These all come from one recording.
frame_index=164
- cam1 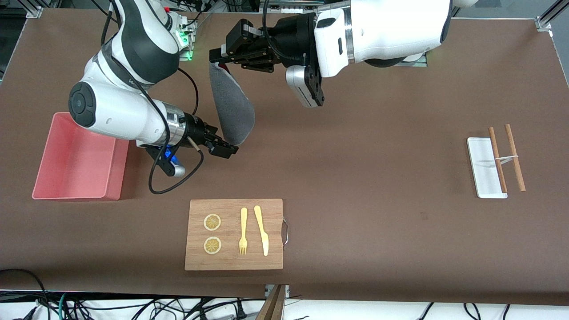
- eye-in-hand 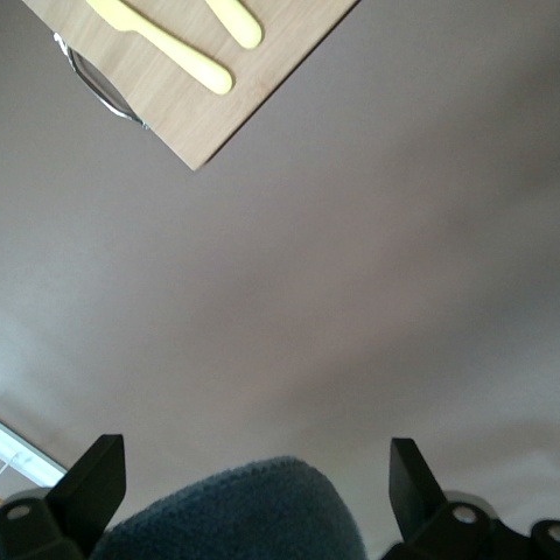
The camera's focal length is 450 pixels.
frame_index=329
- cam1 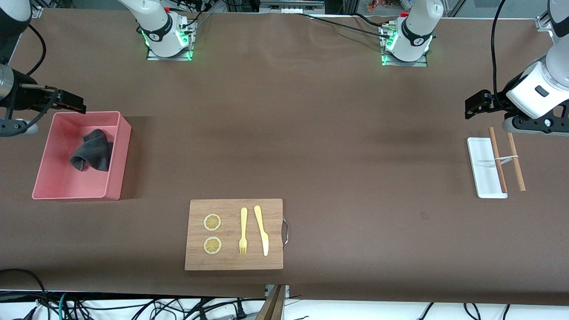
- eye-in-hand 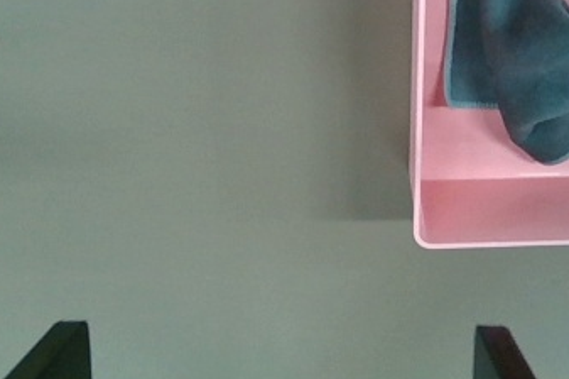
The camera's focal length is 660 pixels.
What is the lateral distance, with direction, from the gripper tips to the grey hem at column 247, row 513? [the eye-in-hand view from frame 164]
For the grey hem at column 247, row 513: 0.005 m to the left.
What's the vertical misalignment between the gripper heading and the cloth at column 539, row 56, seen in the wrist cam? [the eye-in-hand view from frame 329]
You need 0.055 m up.
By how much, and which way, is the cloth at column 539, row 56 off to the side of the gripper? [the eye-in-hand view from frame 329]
Around 0.179 m to the right.
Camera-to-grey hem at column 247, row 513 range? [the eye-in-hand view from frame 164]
Approximately 0.160 m.
